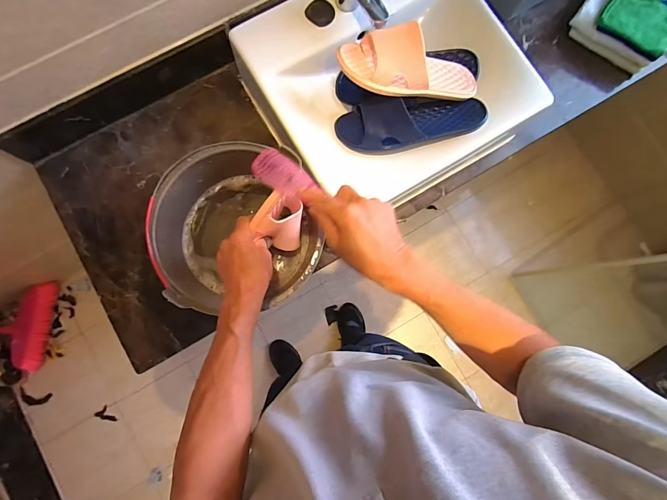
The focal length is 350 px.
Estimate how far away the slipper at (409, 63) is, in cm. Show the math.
Edges: (340, 66), (474, 75)
Actual size parallel to the image plane ≈ 22.3 cm
Size in pixels = √((474 − 340)² + (75 − 66)²) = 134 px
Depth = focal length × actual size / size in pixels = 350 × 22.3 / 134 = 58.2 cm
